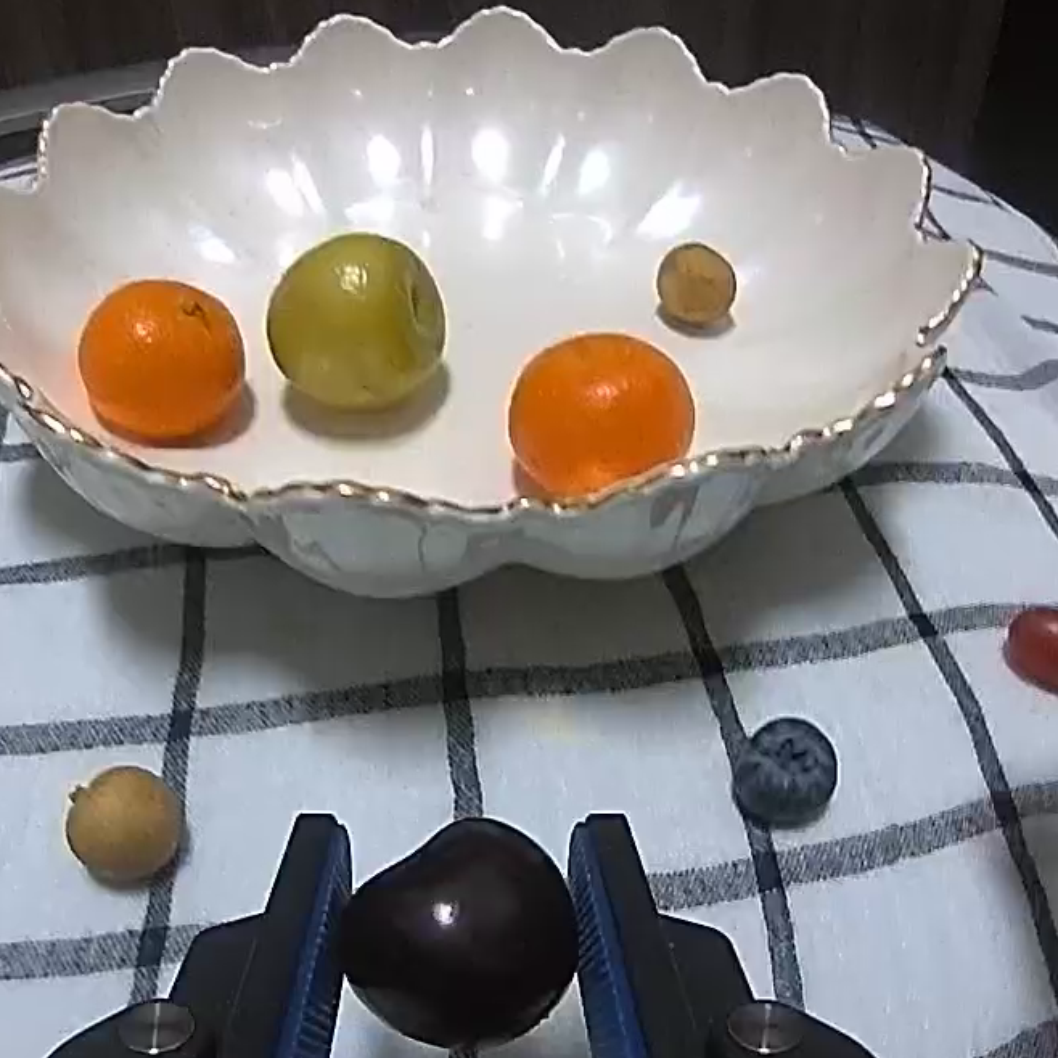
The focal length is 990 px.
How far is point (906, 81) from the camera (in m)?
0.730
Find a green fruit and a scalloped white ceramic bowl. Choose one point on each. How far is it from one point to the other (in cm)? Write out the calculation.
Green fruit: pixel (357, 307), depth: about 24.1 cm
Scalloped white ceramic bowl: pixel (536, 169), depth: about 34.9 cm
Difference in the image plane: about 10.4 cm
Depth difference = 34.9 - 24.1 = 10.8 cm
Distance = sqrt(difference in the image plane^2 + depth difference^2) = sqrt(10.4^2 + 10.8^2) = 15.0 cm
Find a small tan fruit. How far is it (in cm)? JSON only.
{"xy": [126, 822], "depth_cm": 17.8}
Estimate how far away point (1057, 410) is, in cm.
27.4
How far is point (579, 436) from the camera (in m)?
0.225
